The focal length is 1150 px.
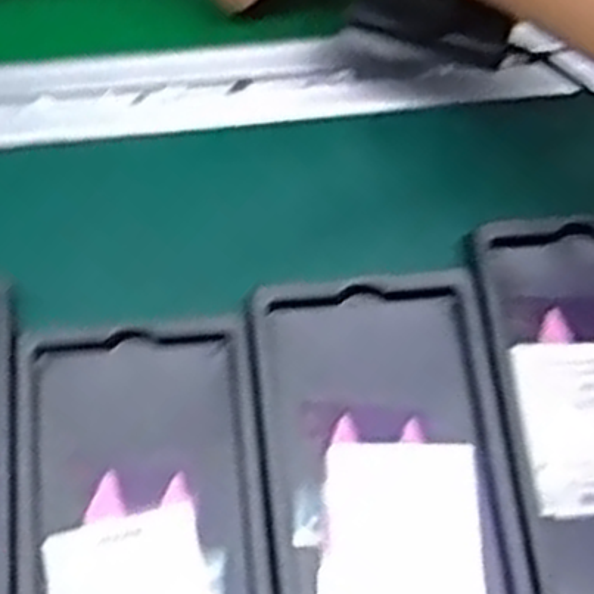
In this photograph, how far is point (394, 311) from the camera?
483mm

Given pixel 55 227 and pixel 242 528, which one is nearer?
pixel 242 528

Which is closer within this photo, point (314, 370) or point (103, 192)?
point (314, 370)

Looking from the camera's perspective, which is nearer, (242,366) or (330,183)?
(242,366)

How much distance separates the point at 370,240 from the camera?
0.53 m

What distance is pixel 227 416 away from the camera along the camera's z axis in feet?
1.51

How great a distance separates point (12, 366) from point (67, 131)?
11.8cm

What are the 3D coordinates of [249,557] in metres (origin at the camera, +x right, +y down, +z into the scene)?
(-0.018, 0.098, 0.444)

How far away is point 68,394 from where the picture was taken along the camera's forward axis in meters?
0.46

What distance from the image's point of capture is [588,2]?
417mm

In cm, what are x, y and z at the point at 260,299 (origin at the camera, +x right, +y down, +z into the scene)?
(-1.5, 0.1, 47.1)

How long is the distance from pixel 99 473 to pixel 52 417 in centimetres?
2.9

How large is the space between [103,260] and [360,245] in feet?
0.39

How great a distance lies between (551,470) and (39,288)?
0.24 meters

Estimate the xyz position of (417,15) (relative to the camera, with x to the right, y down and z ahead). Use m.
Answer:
(0.049, -0.114, 0.463)

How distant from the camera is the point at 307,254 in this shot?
53.0 centimetres

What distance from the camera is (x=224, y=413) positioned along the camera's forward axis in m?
0.46

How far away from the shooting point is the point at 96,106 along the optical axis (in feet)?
1.71

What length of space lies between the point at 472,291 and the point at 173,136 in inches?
5.88

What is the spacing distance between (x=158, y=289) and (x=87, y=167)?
0.07 meters

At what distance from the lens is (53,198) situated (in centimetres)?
51.8
